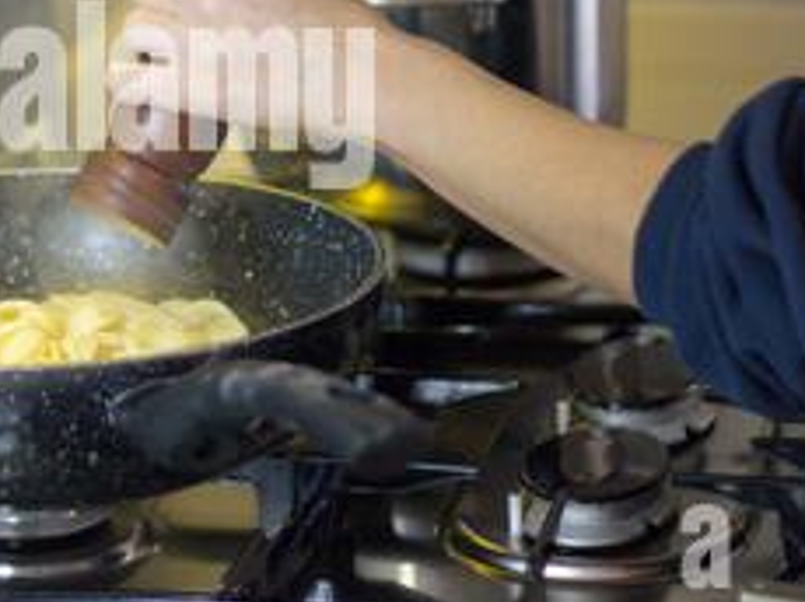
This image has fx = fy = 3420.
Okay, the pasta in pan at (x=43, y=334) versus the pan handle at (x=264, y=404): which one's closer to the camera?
The pan handle
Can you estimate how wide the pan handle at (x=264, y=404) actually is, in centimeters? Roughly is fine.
3 centimeters
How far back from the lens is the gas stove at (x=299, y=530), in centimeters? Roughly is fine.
141 centimeters
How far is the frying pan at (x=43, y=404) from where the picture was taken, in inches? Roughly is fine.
52 inches
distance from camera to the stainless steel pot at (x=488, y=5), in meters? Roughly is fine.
1.71 meters
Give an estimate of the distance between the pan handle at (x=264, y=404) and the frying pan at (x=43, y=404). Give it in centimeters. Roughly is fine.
12 centimeters
